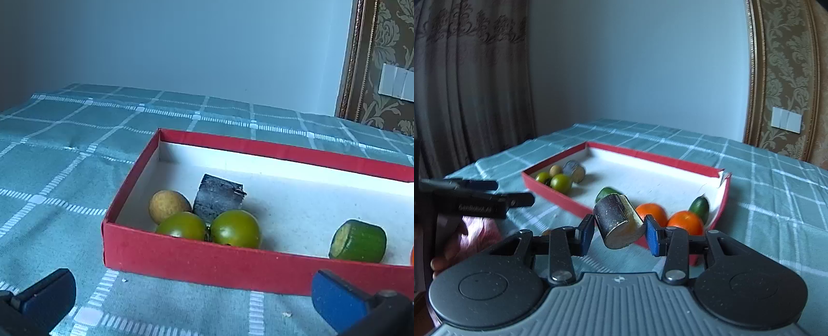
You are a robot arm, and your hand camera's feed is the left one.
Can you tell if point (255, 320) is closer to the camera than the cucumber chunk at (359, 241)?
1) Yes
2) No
1
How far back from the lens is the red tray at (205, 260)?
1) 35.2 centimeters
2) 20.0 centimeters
2
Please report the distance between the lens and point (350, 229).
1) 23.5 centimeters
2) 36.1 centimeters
1
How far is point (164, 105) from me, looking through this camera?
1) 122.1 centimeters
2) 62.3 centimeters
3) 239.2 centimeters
2
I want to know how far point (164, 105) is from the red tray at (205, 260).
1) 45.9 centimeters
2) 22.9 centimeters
1
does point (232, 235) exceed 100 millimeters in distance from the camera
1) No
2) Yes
2
